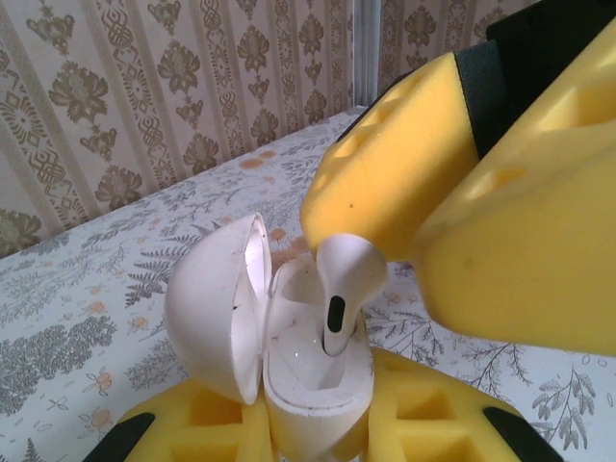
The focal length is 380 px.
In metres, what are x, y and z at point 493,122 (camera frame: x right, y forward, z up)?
(0.053, 0.107, 0.031)

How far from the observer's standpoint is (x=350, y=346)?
0.072 m

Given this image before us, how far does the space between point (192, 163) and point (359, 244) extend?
58.8 cm

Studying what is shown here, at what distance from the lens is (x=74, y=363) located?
12.92 inches

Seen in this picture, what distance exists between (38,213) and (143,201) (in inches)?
5.10

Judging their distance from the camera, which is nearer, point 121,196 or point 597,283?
point 597,283

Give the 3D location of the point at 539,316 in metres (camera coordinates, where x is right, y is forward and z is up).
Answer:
(0.027, 0.044, -0.010)

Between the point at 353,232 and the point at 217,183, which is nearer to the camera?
the point at 353,232

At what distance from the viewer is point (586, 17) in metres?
0.086

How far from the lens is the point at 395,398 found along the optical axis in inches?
2.59

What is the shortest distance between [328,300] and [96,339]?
355 millimetres

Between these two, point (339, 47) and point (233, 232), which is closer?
point (233, 232)

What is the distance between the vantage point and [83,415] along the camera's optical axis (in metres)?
0.288

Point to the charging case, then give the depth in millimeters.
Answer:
[318, 385], 65 millimeters

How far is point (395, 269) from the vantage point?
40.1 cm

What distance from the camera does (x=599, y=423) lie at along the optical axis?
261 millimetres

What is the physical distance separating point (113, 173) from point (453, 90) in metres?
0.537

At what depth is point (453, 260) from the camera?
46mm
